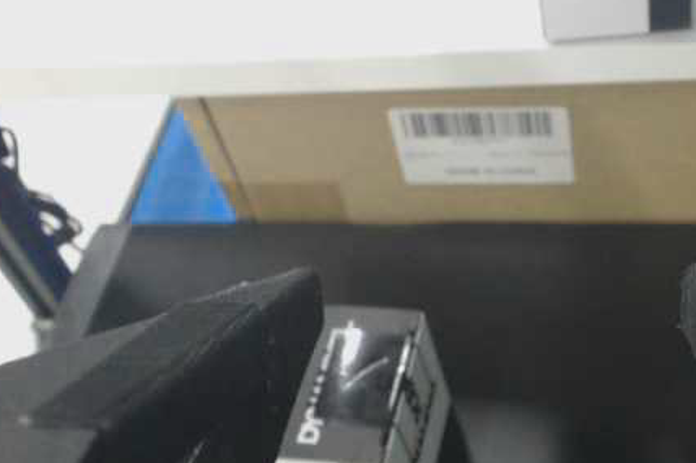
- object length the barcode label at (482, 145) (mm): 70
